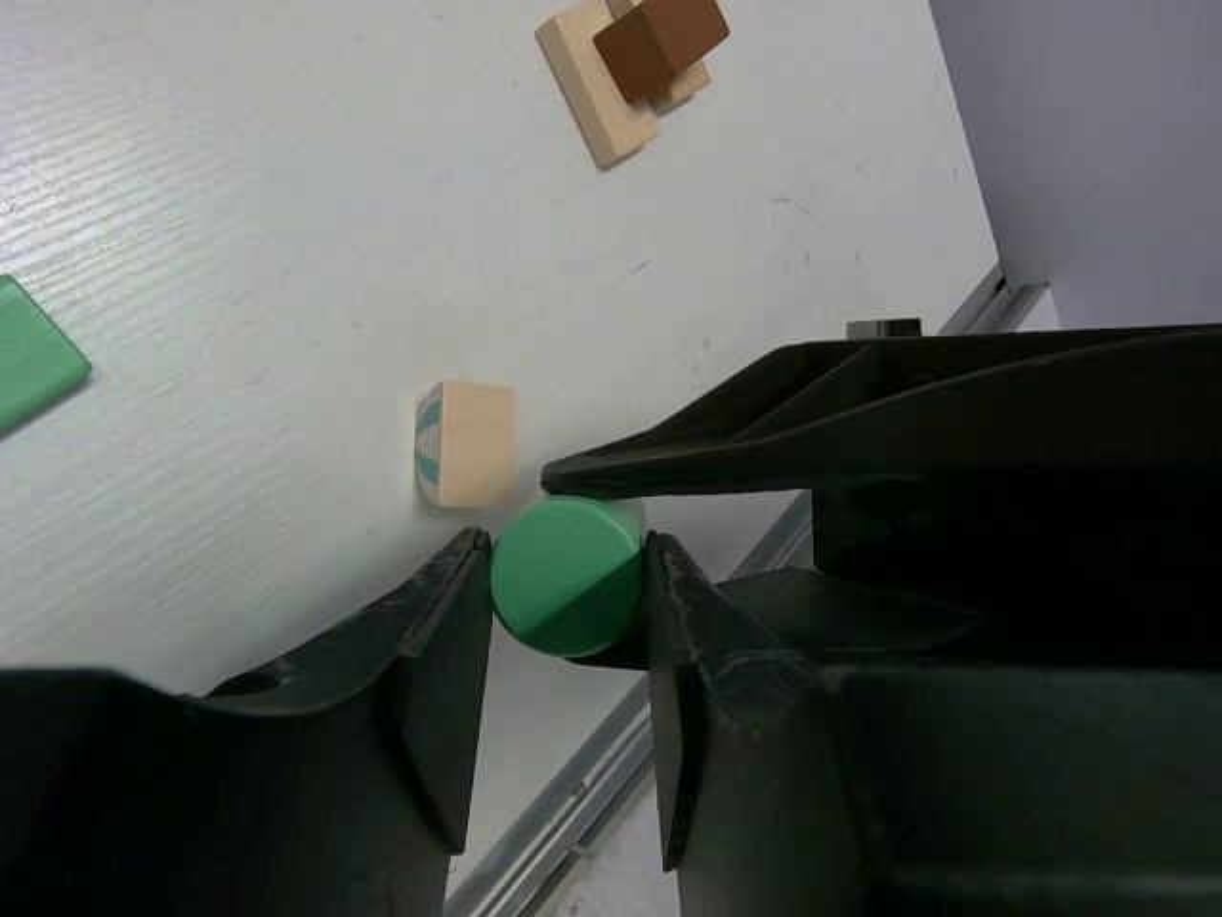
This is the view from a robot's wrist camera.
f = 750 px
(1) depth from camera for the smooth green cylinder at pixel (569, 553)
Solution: Approximately 13.7 cm.
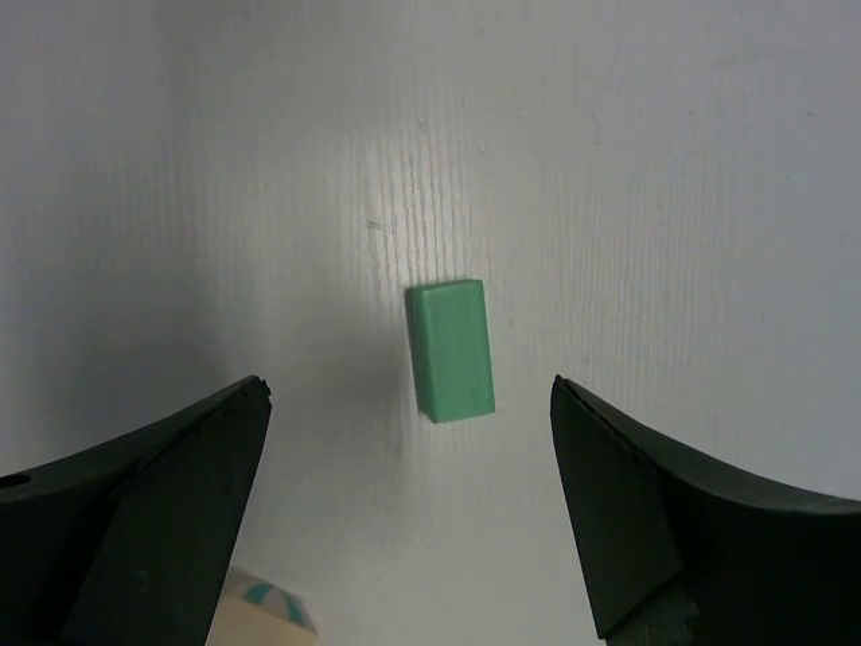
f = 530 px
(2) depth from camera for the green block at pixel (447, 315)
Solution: Approximately 22.5 cm.
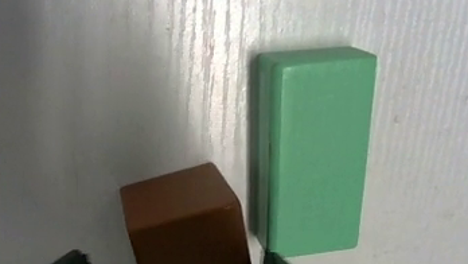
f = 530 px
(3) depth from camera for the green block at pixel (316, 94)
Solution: Approximately 14.2 cm.
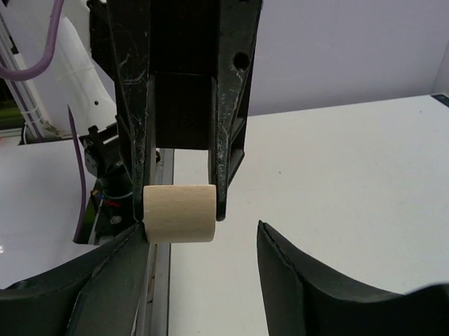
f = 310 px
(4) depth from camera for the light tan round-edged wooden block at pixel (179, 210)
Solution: Approximately 12.9 cm.
